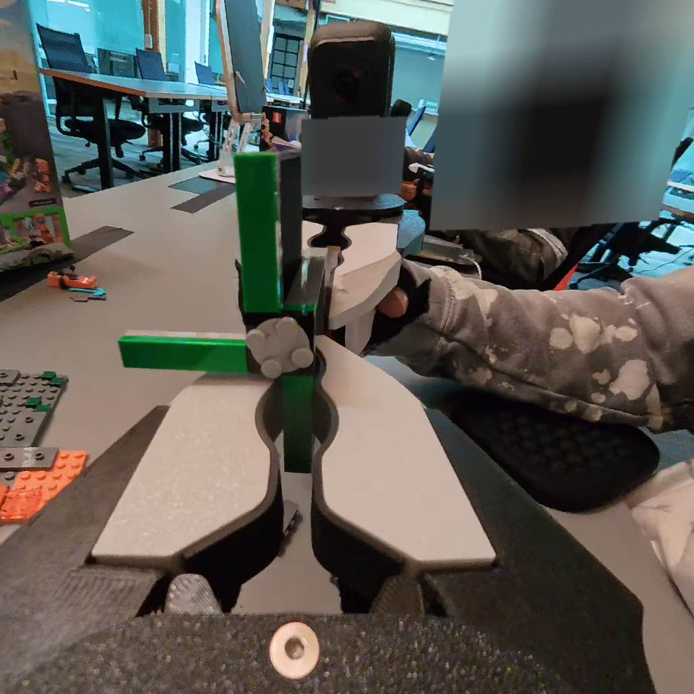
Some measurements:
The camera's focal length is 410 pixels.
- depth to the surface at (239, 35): 38.9 in
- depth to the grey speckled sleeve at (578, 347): 14.0 in
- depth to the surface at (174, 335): 3.9 in
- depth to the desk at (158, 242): 22.8 in
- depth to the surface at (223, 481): 2.8 in
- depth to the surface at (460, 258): 32.4 in
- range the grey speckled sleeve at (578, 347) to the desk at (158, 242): 21.2 in
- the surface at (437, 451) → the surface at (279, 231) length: 2.3 in
